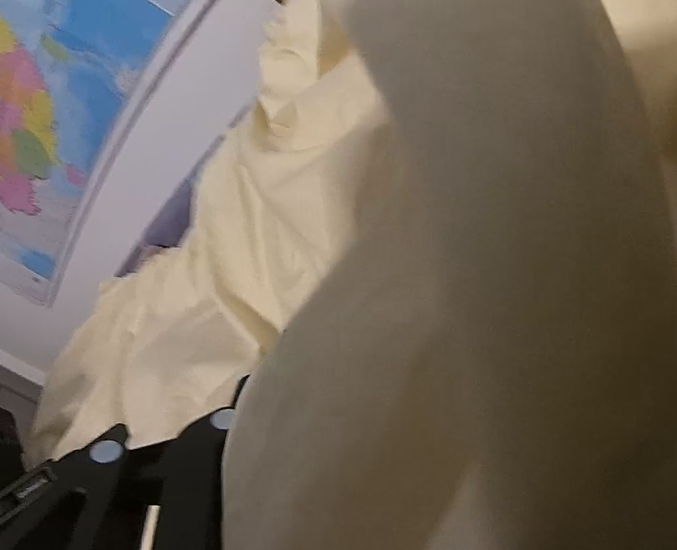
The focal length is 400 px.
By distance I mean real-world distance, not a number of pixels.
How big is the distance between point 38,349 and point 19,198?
69.2 centimetres

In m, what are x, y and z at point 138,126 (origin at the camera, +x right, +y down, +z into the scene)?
(-0.197, -0.142, 0.339)

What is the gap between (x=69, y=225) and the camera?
1.521 ft

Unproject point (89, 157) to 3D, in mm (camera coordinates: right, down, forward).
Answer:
(-279, -126, 371)

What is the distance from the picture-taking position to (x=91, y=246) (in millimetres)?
497

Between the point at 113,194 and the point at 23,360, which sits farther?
the point at 23,360

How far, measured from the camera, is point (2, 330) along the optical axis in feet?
2.758

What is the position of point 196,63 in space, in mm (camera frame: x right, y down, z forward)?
(-121, -177, 292)

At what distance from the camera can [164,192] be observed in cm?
40.8

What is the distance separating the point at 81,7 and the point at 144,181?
20.3 centimetres

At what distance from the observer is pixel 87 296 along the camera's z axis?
615 mm

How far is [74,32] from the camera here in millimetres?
256

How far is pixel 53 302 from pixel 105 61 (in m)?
0.570

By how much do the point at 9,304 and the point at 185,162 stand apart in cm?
71.5

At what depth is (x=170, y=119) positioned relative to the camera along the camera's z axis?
13.16 inches

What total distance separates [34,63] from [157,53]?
0.150 meters

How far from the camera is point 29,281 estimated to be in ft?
1.977

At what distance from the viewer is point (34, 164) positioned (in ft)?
1.251

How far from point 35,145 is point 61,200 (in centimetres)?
8.9
